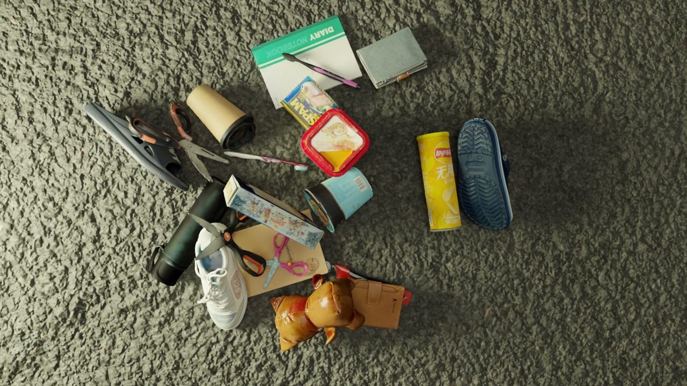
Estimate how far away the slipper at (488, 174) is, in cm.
108.4
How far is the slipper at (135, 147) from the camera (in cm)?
102.7
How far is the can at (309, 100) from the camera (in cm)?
106.6
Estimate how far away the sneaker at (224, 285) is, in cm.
101.2
